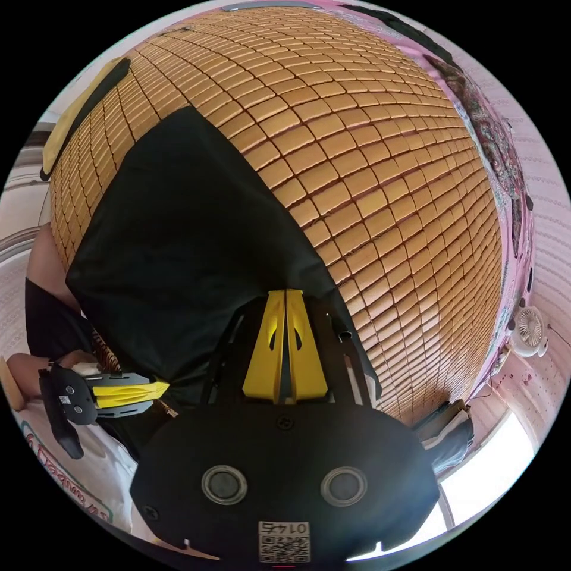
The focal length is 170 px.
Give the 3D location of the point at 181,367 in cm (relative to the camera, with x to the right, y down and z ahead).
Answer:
(-13.7, 10.0, 18.0)

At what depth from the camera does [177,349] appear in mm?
171

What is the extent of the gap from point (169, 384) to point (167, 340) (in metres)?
0.09

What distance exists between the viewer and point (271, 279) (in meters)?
0.15

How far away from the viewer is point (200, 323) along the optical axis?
0.536ft

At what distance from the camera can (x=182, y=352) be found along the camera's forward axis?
0.567ft

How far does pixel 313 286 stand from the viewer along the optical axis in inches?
6.39

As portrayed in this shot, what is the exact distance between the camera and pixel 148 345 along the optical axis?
0.17 meters

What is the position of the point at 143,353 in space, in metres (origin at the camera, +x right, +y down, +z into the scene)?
(-0.196, 0.084, 0.169)

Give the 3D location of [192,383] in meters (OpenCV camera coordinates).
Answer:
(-0.130, 0.128, 0.189)

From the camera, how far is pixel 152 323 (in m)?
0.16

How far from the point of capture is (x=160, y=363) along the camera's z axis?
0.18 metres

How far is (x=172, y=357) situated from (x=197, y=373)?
1.52 inches

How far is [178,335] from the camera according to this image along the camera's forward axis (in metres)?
0.17
